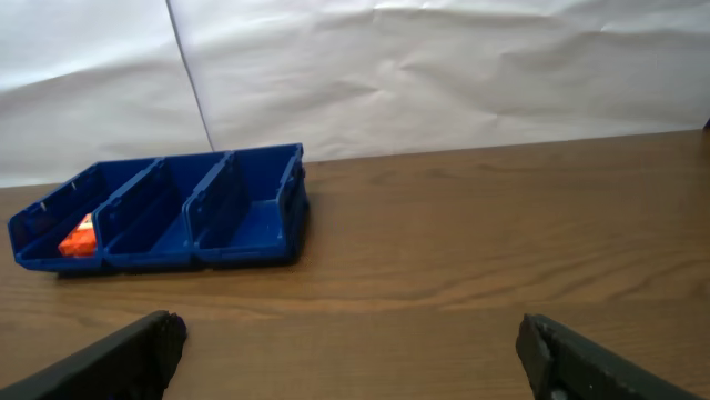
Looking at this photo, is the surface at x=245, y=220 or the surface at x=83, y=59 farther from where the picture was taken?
the surface at x=83, y=59
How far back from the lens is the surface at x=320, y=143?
~60.7 cm
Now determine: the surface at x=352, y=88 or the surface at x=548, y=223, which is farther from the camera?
the surface at x=352, y=88
